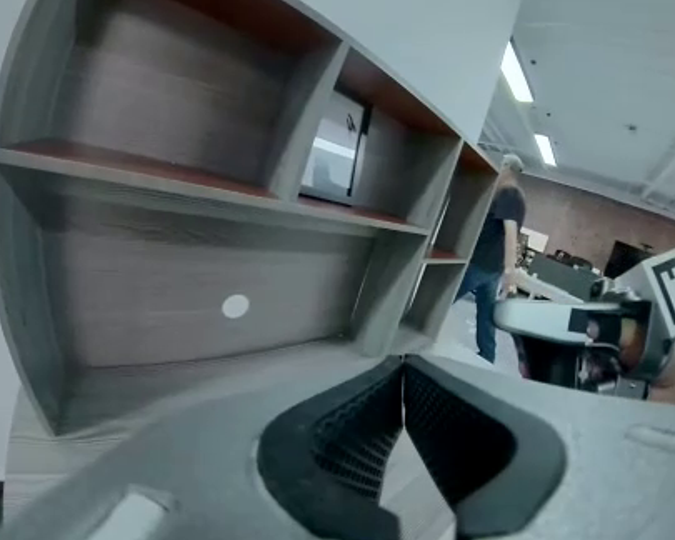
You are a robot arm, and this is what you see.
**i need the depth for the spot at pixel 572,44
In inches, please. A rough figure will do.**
It's 39 in away.

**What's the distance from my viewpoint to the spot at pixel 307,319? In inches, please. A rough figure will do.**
Approximately 24 in.

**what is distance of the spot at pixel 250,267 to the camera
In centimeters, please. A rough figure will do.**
Depth: 46 cm.

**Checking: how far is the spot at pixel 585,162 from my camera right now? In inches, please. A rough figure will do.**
About 113 in.

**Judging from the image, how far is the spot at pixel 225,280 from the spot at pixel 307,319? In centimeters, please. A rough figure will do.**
My estimate is 22 cm.

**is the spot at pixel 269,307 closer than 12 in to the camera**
Nope.

